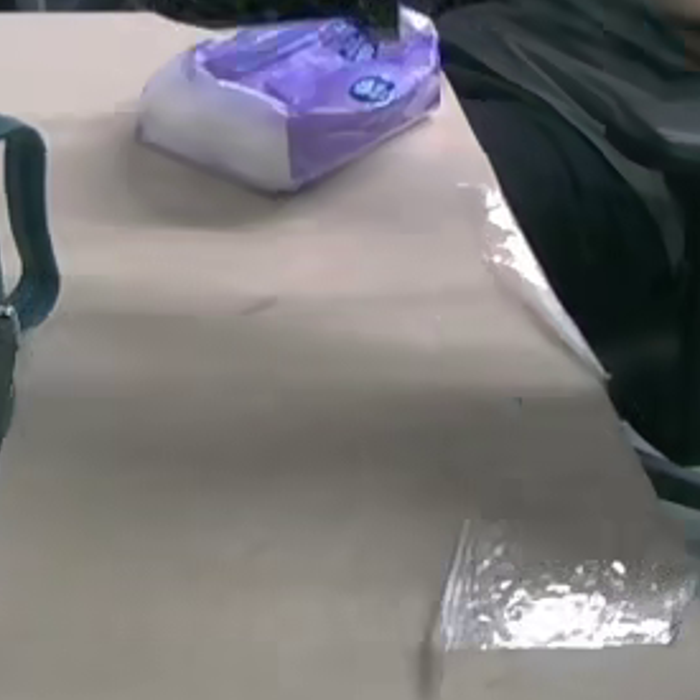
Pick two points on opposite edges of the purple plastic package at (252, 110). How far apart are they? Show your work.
Real size ≈ 14.3 cm
Endpoints: (137, 123), (438, 90)
Size in the image = sqrt((438 - 137)^2 + (123 - 90)^2) = 303 px
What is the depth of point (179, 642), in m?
0.24
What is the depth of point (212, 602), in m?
0.25
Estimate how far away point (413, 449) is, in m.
0.30
